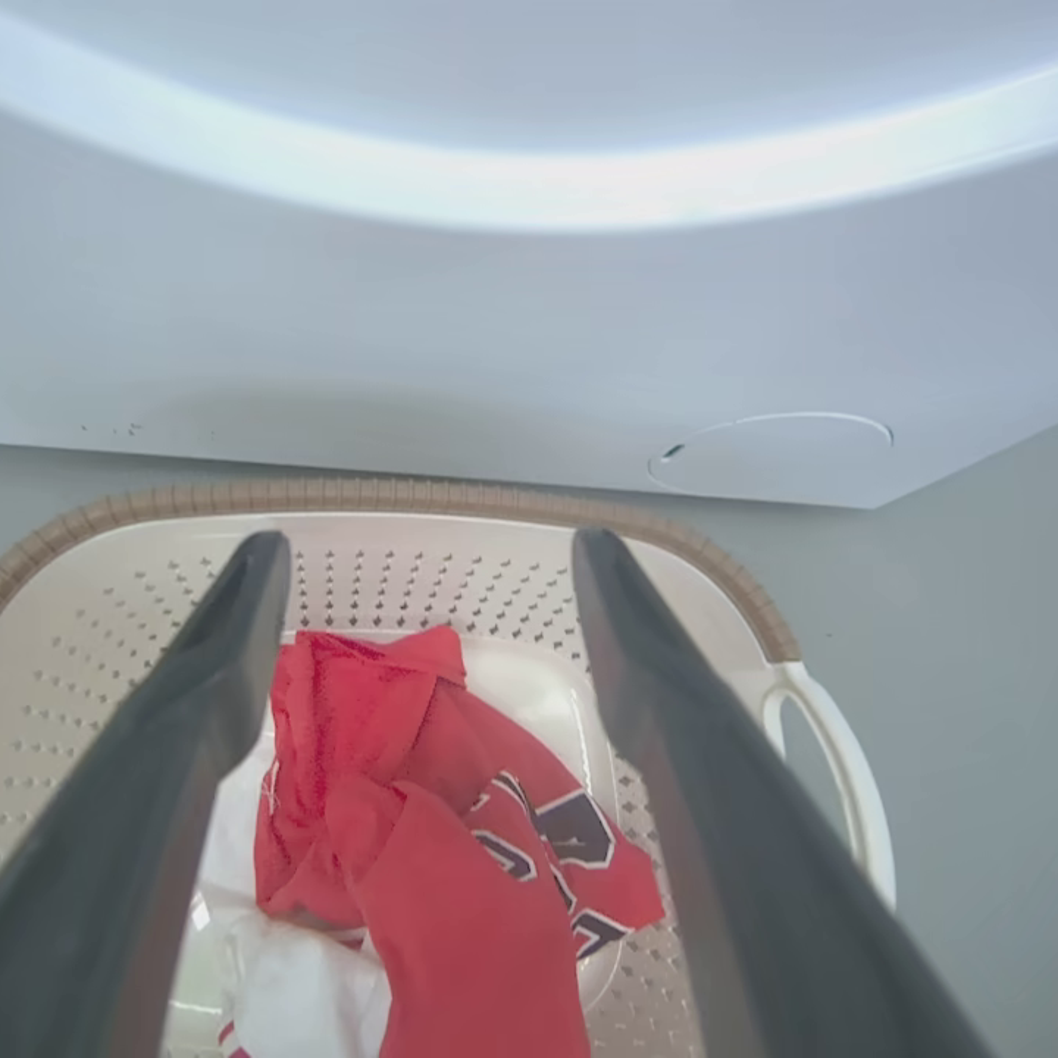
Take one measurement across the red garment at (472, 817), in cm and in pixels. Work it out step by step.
True size ~ 13.2 cm
Edge pixels: (344, 927), (551, 751)
Size in the image = sqrt((551 - 344)**2 + (927 - 751)**2) = 272 px
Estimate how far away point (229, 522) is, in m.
0.277
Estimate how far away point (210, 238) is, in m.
0.229
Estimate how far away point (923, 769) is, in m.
0.424
